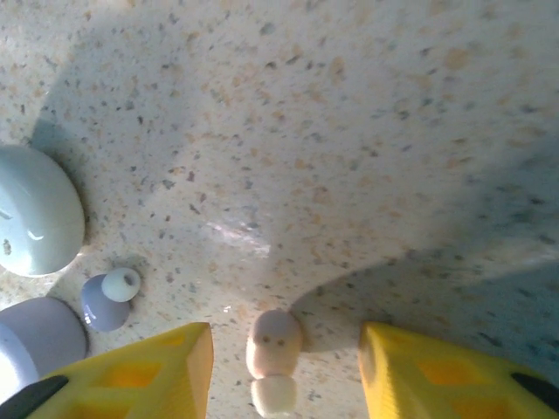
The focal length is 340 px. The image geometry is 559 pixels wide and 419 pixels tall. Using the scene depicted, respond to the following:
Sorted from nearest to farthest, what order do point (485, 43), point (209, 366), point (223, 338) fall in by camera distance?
point (485, 43) → point (209, 366) → point (223, 338)

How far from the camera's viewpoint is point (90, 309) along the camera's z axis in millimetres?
121

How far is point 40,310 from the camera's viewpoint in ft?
0.469

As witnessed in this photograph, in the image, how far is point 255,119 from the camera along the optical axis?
0.088m

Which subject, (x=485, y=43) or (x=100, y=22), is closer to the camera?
(x=485, y=43)

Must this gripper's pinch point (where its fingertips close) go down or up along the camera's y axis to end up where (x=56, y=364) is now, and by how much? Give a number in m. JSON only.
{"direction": "down", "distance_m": 0.028}

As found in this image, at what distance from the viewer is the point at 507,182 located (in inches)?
2.71

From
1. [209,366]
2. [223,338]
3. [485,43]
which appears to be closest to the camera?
[485,43]

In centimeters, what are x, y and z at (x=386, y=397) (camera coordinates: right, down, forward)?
(2.2, 3.9, 7.2)

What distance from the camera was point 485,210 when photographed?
7.2 centimetres

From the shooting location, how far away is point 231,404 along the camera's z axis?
0.407 ft

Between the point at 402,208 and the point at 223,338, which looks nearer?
the point at 402,208

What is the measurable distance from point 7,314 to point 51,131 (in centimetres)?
7.8

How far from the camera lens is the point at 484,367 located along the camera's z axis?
65 millimetres

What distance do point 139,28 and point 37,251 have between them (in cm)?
8.2

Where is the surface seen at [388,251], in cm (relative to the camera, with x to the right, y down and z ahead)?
(2.6, 0.9, 8.3)

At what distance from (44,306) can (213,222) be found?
0.098m

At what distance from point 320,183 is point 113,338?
117 millimetres

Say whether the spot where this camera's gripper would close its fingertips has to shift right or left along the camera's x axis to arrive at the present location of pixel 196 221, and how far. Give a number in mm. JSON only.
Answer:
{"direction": "left", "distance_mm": 27}

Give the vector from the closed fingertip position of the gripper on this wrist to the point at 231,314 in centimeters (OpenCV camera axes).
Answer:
(-1.8, -0.1, 1.9)

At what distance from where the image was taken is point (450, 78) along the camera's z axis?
68 mm

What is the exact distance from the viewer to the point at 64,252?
4.88 inches

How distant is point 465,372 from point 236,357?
0.240 ft

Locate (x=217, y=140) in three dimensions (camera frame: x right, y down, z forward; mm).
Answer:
(-17, -20, 95)

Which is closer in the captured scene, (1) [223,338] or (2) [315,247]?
(2) [315,247]

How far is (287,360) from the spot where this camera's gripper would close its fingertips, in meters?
0.007

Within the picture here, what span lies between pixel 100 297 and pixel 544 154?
13.4 centimetres
